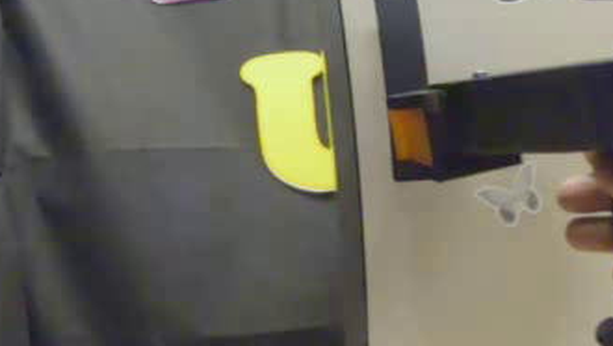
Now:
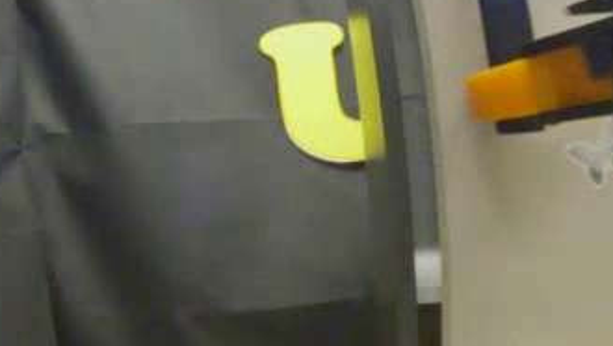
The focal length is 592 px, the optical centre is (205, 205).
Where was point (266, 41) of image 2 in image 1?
[247, 70]
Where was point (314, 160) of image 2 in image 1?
[289, 189]
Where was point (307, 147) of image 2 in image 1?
[283, 176]
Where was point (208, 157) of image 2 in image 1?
[186, 183]
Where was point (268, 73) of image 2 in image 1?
[247, 101]
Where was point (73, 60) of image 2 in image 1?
[57, 83]
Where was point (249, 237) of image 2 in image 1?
[223, 262]
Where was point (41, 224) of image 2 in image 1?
[21, 243]
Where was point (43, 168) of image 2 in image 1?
[24, 190]
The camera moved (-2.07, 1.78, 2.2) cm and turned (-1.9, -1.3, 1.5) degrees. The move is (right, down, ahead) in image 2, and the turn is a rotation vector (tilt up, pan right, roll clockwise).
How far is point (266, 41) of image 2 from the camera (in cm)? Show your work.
Match in image 1: (247, 70)
Lens distortion: too large to triangulate
Depth ~ 112.9 cm
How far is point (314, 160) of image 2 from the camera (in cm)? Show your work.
Match in image 1: (289, 189)
Lens distortion: too large to triangulate
Depth ~ 108.0 cm
